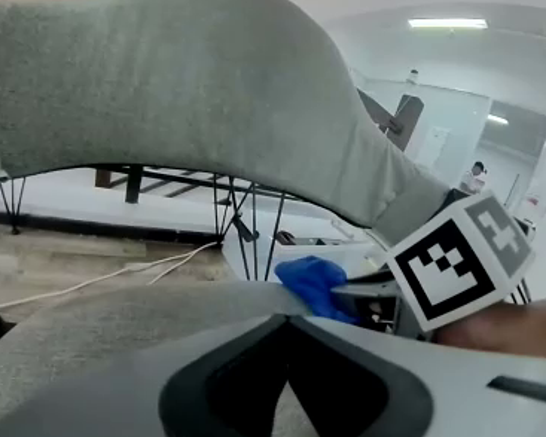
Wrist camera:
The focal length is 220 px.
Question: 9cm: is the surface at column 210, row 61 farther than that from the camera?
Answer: yep

